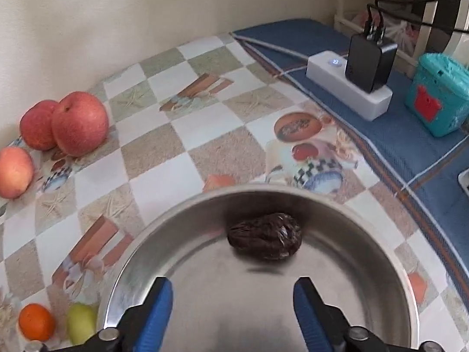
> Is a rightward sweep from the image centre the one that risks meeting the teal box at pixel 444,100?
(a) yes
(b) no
a
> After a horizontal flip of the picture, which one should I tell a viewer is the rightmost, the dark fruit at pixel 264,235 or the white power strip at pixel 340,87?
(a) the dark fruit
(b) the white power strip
a
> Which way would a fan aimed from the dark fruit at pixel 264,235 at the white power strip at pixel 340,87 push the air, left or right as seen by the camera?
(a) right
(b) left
a
